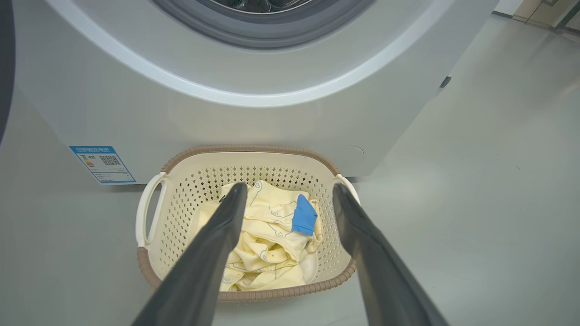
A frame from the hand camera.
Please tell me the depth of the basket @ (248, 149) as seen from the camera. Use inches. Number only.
15.5

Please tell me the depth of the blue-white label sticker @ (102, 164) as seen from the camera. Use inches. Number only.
14.8

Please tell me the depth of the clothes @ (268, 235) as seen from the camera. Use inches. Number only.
13.8

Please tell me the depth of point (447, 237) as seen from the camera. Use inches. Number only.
19.8

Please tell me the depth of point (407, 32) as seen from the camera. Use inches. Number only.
11.3

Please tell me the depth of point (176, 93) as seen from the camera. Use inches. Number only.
11.6

